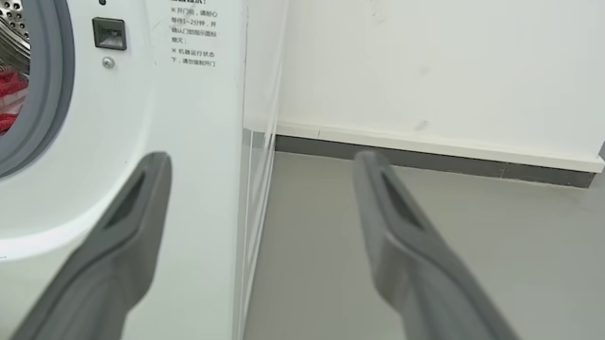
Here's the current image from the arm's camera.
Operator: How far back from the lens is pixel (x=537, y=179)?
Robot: 1.063 meters
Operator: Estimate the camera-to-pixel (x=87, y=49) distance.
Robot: 0.318 meters
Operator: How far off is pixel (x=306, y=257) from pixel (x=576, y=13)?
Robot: 0.646 meters
